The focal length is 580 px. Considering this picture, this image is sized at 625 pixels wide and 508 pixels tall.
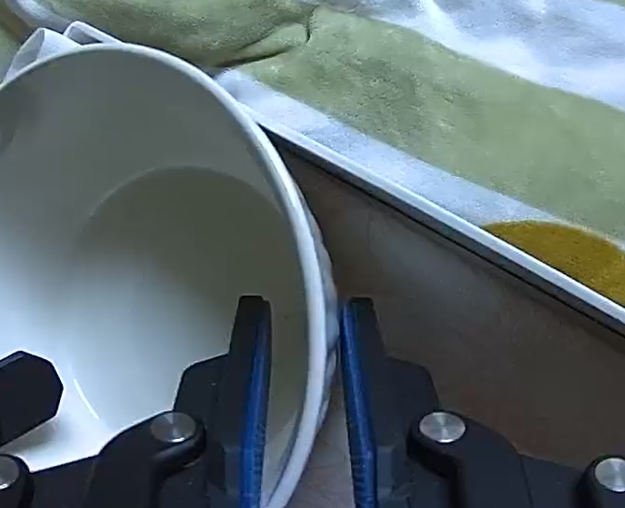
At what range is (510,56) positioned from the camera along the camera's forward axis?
31.2cm

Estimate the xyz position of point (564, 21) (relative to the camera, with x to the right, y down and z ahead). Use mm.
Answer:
(153, -134, 300)

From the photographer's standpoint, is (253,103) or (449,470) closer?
(449,470)

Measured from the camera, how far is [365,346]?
102 millimetres

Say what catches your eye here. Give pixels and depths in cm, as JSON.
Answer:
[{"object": "plain white bowl", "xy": [110, 243], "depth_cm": 15.9}]

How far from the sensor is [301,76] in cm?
36.2

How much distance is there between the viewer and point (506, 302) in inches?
4.97

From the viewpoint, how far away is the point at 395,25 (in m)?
0.338

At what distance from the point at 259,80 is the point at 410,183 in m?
0.127

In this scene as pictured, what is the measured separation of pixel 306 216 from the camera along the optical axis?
3.61 inches

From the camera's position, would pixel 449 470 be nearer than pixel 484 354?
Yes

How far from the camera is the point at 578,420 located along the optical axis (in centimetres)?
12.0

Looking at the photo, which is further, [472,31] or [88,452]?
[472,31]

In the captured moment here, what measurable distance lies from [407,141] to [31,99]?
246 mm

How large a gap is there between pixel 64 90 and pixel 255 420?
0.085 meters

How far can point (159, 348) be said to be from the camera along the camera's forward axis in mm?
156

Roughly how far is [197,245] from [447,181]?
202 mm

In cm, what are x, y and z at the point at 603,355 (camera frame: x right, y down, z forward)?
(6.5, 2.5, 11.8)
